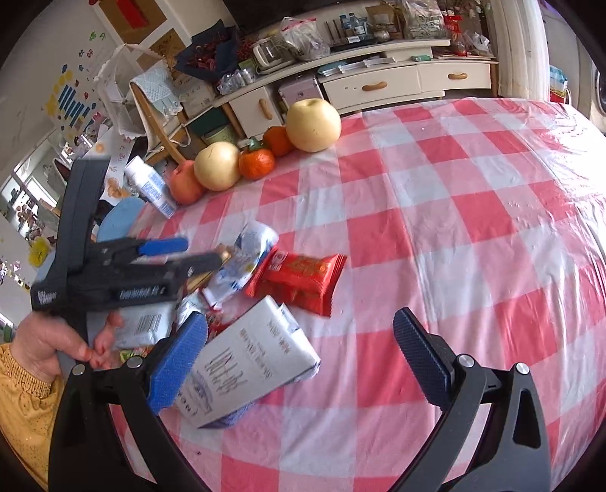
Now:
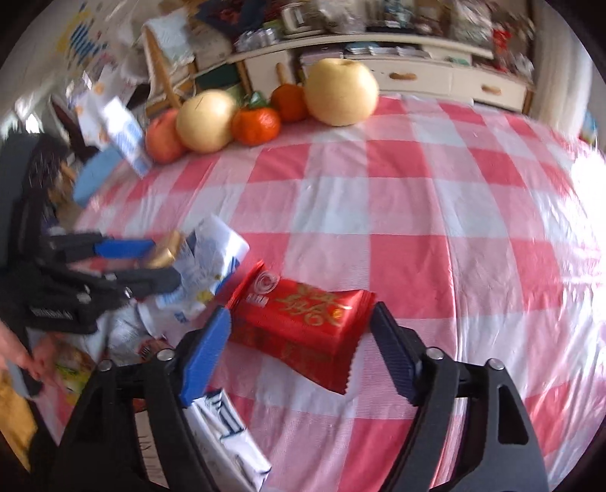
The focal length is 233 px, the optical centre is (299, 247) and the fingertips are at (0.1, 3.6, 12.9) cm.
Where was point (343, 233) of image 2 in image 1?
[328, 223]
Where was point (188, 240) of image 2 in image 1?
[236, 242]
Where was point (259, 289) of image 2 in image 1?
[275, 261]
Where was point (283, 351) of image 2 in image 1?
[292, 294]
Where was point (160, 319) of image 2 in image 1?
[219, 291]
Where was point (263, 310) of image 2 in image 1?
[278, 272]
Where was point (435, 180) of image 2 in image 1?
[389, 173]
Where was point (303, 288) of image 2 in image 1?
[301, 257]
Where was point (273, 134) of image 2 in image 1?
[270, 168]
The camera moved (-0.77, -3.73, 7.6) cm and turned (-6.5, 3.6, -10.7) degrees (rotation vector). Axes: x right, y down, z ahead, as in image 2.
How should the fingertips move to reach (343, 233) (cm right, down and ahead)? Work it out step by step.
Same point in image 1: (328, 223)
Lens distortion: small
With the camera's turn undone = (328, 223) rotated by (6.5, -3.6, 10.7) degrees = (320, 201)
Parallax in y = 201 - 233 = -32 px
Pixels from centre = 201 - 247 = -46 px
Depth = (focal length * move down - pixels from centre * move ahead) / parallax = (233 * (-3.73) - (-46) * 7.6) / (-32) = (-869.09 - (-349.6)) / (-32) = -519.49 / (-32) = 16.2 cm
Right of the camera = (x - centre x) * depth / focal length = (343 - 299) * 16.2 / 233 = 3.1 cm
Down from the camera = (y - centre y) * depth / focal length = (233 - 247) * 16.2 / 233 = -1.0 cm
From the fingertips = (right, down, depth) - fingertips = (3.1, -1.0, 16.2) - (0.1, 3.6, 12.9) = (3.0, -4.6, 3.3) cm
Between the fingers? no
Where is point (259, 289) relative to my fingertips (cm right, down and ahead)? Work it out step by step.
Same point in image 1: (275, 261)
Lens distortion: small
With the camera's turn undone = (275, 261) rotated by (6.5, -3.6, 10.7) degrees = (260, 229)
Parallax in y = 229 - 289 = -60 px
Pixels from centre = 229 - 247 = -18 px
Depth = (focal length * move down - pixels from centre * move ahead) / parallax = (233 * (-3.73) - (-18) * 7.6) / (-60) = (-869.09 - (-136.8)) / (-60) = -732.29 / (-60) = 12.2 cm
Right of the camera = (x - centre x) * depth / focal length = (259 - 299) * 12.2 / 233 = -2.1 cm
Down from the camera = (y - centre y) * depth / focal length = (289 - 247) * 12.2 / 233 = 2.2 cm
From the fingertips = (right, down, depth) - fingertips = (-2.1, 2.2, 12.2) - (0.1, 3.6, 12.9) = (-2.2, -1.4, -0.7) cm
Between the fingers? maybe
